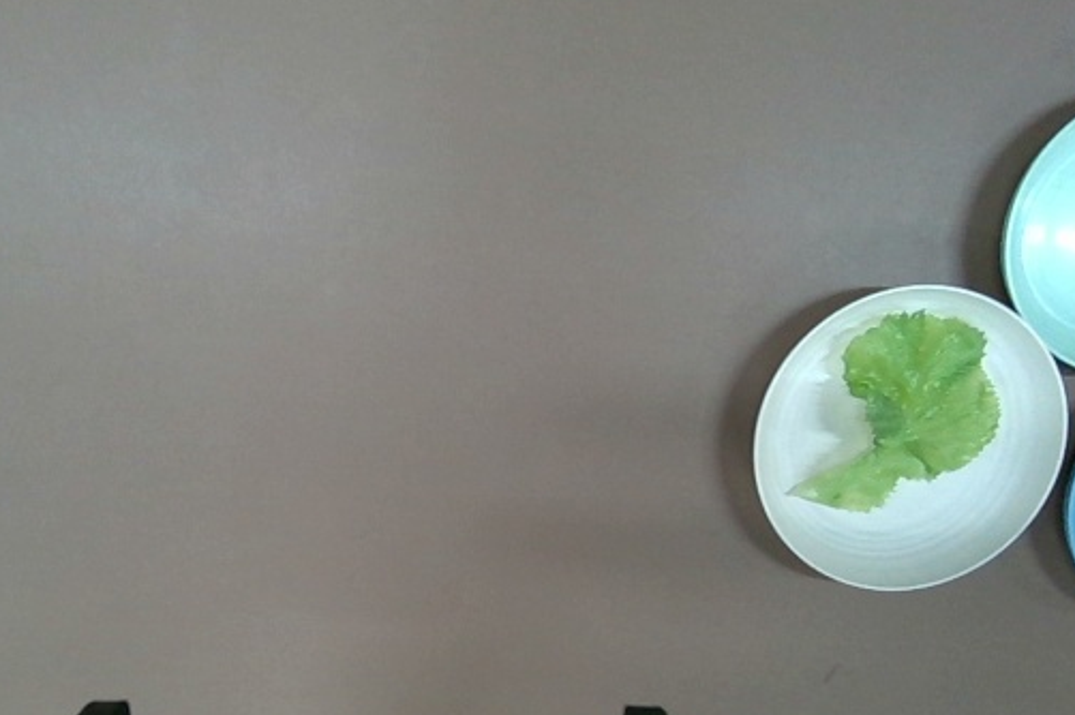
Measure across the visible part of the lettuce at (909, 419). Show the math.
Actual size ≈ 14.4 cm
Endpoints: (877, 505), (948, 317)
Size in the image = √((948 − 877)² + (505 − 317)²) = 201 px
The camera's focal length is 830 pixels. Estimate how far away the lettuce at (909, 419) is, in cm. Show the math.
Depth = focal length × actual size ÷ size in the image = 830 × 14.4 ÷ 201 = 59.5 cm
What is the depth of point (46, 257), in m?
0.603
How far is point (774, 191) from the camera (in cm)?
58.8
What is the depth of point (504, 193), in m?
0.590
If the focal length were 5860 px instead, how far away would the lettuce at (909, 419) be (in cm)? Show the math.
Depth = focal length × actual size ÷ size in the image = 5860 × 14.4 ÷ 201 = 419.8 cm
